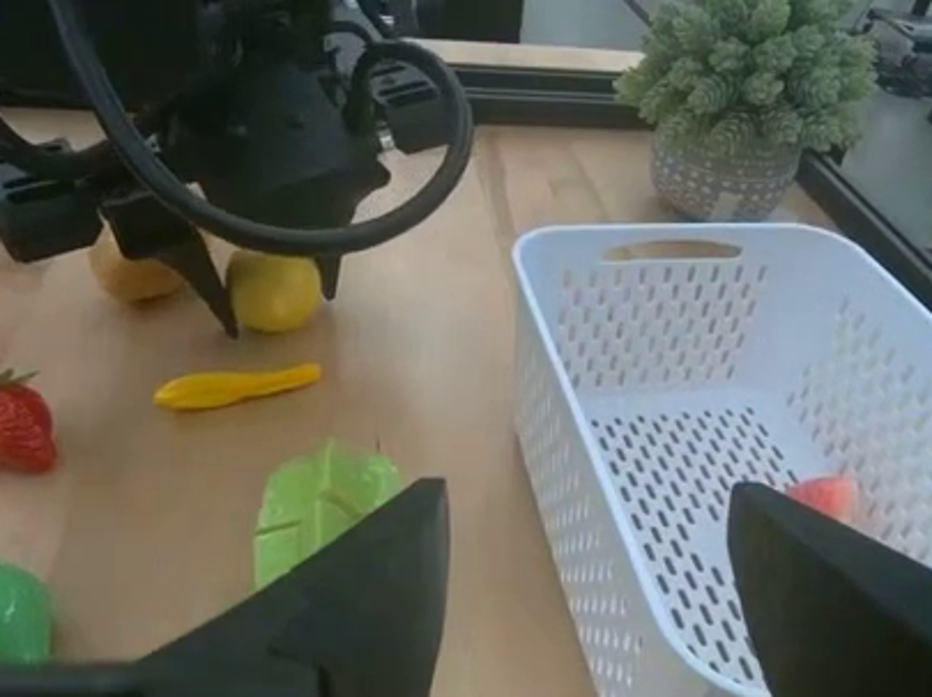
Does the gripper lie to the left of the lemon? Reply YES or NO.
Answer: NO.
Direction check: does moving the lemon to the strawberry at pixel (3, 424) mean going left or right in the image?
Answer: left
For the strawberry at pixel (3, 424) to end up at the green leaf, does it shift right or left?
Answer: right
Does a 8.8 inches forward stroke of the gripper carry the fingertips past the green leaf? Reply YES or NO.
Answer: YES.
